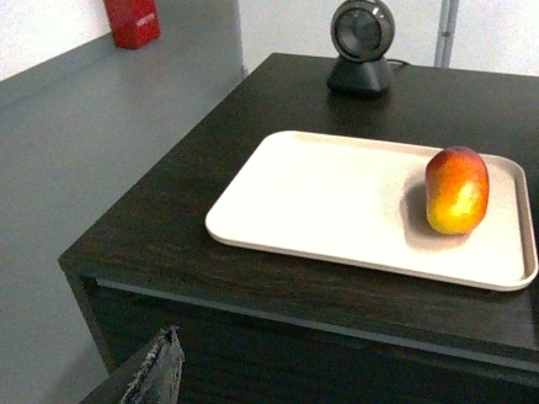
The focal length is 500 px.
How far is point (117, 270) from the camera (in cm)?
43.3
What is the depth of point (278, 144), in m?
0.60
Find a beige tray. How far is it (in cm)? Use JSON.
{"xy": [323, 196], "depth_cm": 51.7}
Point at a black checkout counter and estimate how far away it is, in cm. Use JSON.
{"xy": [335, 400], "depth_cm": 43.8}
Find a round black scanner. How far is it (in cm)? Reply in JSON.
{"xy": [362, 42], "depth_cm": 71.1}
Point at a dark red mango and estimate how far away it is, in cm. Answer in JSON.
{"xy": [457, 191], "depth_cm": 44.3}
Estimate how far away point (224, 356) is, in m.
0.45
